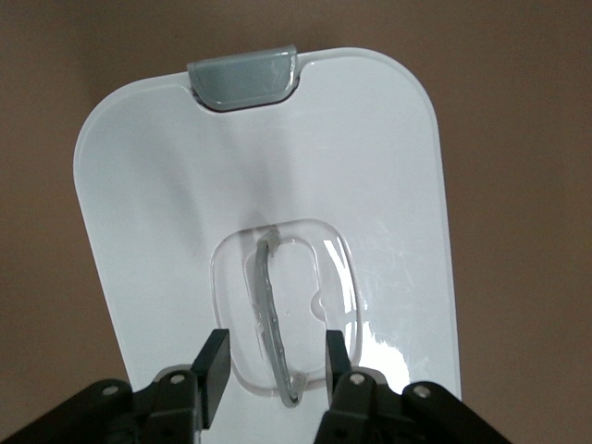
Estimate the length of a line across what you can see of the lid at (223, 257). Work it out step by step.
True size ≈ 23.4 cm
Edge pixels: (100, 278), (446, 219)
Apparent size = sqrt((446 - 100)^2 + (278 - 219)^2) = 351 px
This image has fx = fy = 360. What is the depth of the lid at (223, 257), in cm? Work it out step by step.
Depth = focal length * true size / apparent size = 360 * 23.4 / 351 = 24.0 cm
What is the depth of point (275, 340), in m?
0.24
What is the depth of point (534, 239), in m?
0.42
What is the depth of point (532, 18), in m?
0.37
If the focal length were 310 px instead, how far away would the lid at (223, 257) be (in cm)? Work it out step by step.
Depth = focal length * true size / apparent size = 310 * 23.4 / 351 = 20.7 cm
